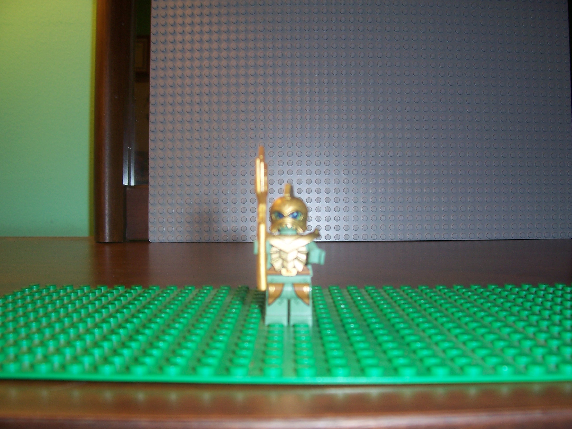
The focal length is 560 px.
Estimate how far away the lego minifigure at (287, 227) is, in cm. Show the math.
Endpoints: (262, 147), (266, 324)
Physical size ~ 5.8 cm
Size in pixels = sqrt((266 - 262)**2 + (324 - 147)**2) = 177 px
Depth = focal length * physical size / size in pixels = 560 * 5.8 / 177 = 18.4 cm
